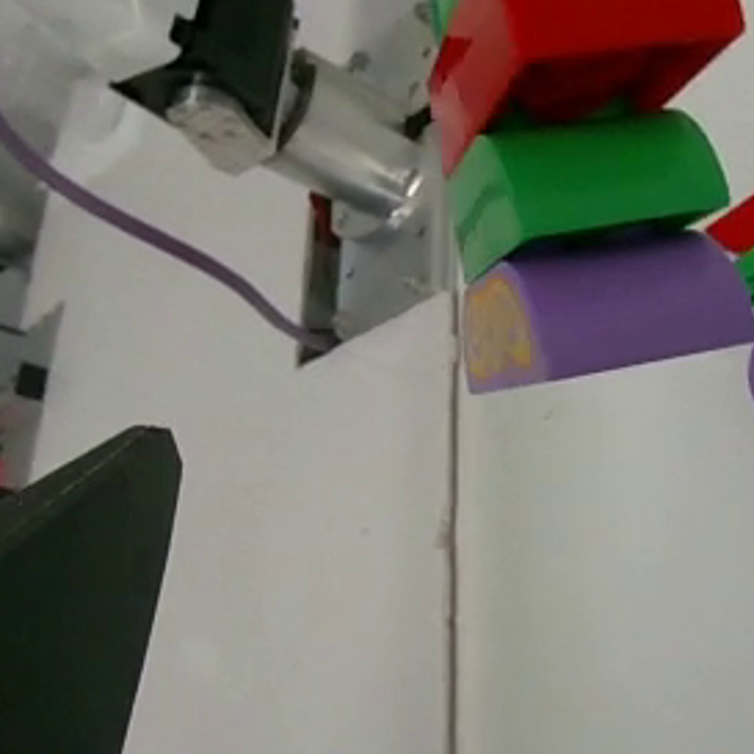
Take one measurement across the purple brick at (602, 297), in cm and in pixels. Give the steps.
Physical span ≈ 1.8 cm
Endpoints: (594, 246), (614, 369)
Apparent span = √((614 - 594)² + (369 - 246)²) = 125 px
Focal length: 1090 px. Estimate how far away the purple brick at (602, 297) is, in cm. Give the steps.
Depth = focal length × physical span / apparent span = 1090 × 1.8 / 125 = 15.7 cm
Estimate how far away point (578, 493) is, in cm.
43.5
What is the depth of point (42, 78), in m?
1.10
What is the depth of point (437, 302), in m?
0.54
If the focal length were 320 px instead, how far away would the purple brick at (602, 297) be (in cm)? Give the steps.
Depth = focal length × physical span / apparent span = 320 × 1.8 / 125 = 4.6 cm
